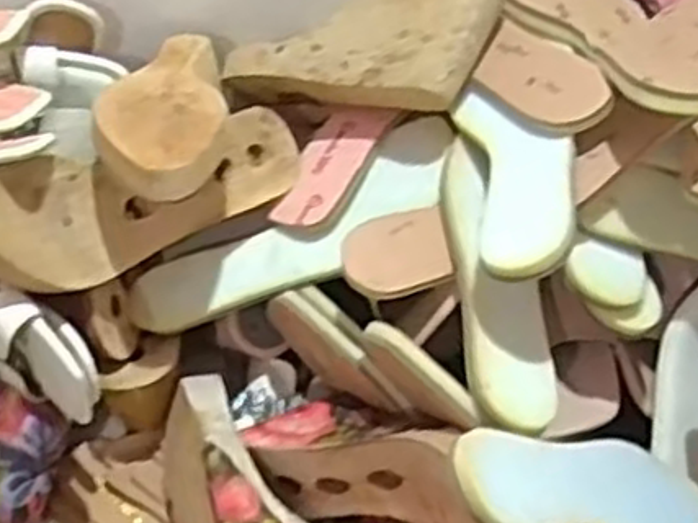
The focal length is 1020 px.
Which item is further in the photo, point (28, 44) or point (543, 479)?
point (28, 44)

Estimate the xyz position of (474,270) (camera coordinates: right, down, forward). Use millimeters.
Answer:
(71, 5, 571)

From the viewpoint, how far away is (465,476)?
468mm

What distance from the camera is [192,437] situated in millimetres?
627

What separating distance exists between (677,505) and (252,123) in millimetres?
360

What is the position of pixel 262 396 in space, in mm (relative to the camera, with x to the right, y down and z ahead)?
(-60, 93, 698)

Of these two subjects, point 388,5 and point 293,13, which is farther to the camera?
point 293,13

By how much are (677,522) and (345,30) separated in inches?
14.48

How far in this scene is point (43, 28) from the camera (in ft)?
2.32

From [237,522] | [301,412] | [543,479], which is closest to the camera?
[543,479]

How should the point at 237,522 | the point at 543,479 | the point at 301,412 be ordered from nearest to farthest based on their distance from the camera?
the point at 543,479 < the point at 237,522 < the point at 301,412

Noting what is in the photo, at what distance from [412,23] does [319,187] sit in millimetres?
122

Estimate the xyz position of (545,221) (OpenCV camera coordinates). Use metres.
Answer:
(0.105, -0.022, 0.547)

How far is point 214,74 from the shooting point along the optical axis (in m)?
0.74

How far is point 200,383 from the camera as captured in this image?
643 mm

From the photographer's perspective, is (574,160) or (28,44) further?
(28,44)

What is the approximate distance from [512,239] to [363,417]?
14.8 centimetres

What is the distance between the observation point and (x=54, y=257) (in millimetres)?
585

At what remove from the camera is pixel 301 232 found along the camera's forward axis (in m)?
0.66

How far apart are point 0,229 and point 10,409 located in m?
0.13

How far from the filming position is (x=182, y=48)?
70.6 cm

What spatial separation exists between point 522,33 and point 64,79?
12.66 inches

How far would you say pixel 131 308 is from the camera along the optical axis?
66.5cm
